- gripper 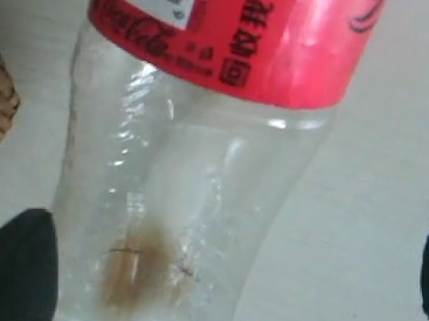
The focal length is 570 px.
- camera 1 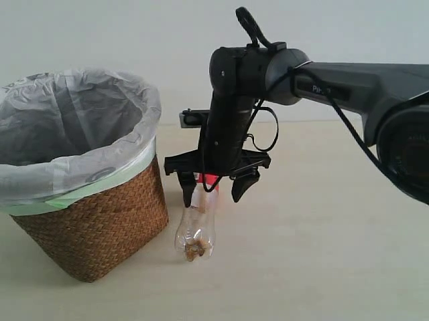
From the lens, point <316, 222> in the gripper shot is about 181 millimeters away.
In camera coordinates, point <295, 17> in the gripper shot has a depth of 101 millimeters.
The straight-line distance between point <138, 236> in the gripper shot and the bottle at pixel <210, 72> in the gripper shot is 95 millimeters.
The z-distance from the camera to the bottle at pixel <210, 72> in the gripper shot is 105 millimeters.
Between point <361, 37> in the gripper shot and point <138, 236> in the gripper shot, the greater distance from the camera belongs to point <138, 236> in the gripper shot.
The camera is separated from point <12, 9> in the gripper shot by 174 millimeters.
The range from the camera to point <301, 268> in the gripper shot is 188 millimeters.
